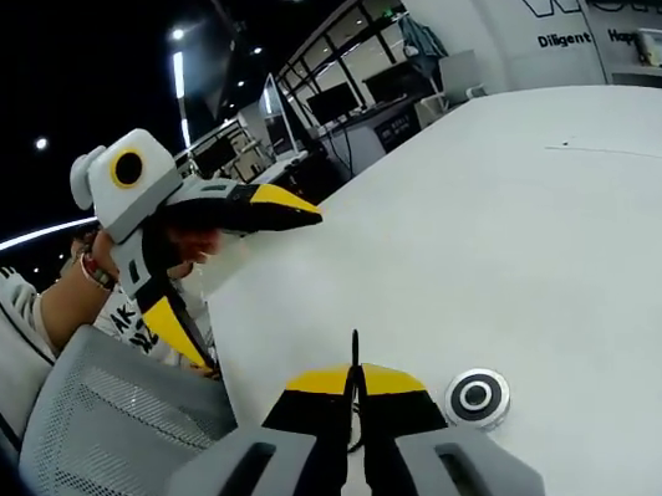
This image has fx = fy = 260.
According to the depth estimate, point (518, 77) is 733 millimetres from the camera.
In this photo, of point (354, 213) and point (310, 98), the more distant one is point (310, 98).
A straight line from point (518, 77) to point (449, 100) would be 1310 millimetres long.
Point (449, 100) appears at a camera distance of 1885 millimetres.
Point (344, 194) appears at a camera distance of 598 millimetres.
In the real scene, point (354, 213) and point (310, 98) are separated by 2452 millimetres, point to point.
